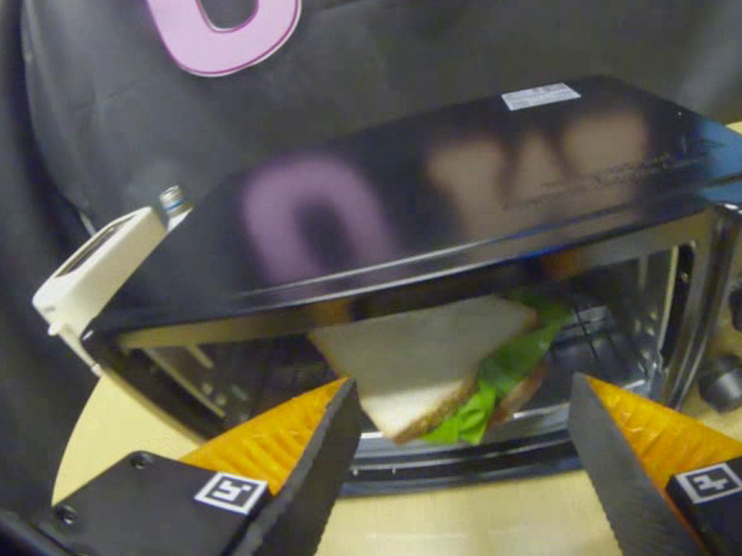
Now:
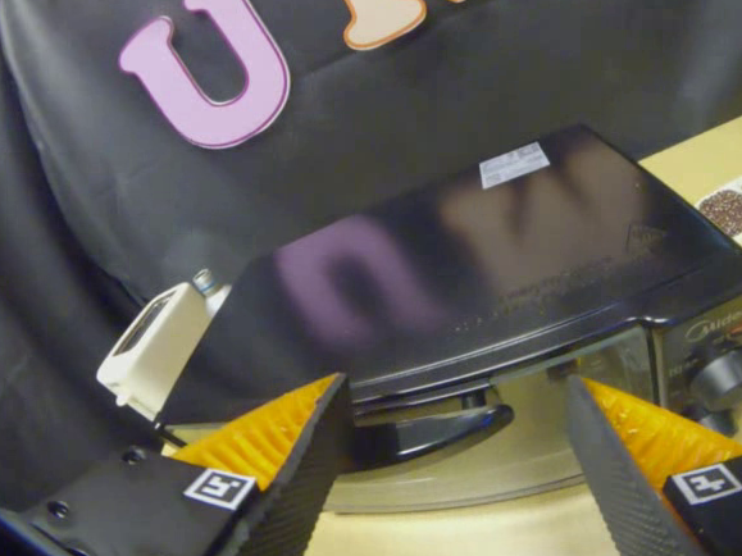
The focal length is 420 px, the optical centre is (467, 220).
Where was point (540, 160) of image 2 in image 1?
[569, 94]
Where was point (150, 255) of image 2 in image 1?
[114, 181]
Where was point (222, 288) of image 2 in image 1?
[186, 208]
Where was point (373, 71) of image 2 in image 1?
[388, 17]
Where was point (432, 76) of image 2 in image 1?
[444, 31]
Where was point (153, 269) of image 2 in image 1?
[113, 196]
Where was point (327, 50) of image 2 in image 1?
out of view
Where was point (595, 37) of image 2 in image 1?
[611, 21]
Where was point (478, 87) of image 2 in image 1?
[488, 49]
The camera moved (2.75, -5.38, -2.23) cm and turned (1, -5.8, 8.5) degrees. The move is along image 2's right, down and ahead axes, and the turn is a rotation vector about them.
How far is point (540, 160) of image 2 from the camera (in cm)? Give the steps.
In image 1: (569, 94)
Lens distortion: too large to triangulate
Depth: about 27.8 cm
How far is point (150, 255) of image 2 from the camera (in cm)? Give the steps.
In image 1: (114, 181)
Lens distortion: too large to triangulate
Depth: about 65.3 cm
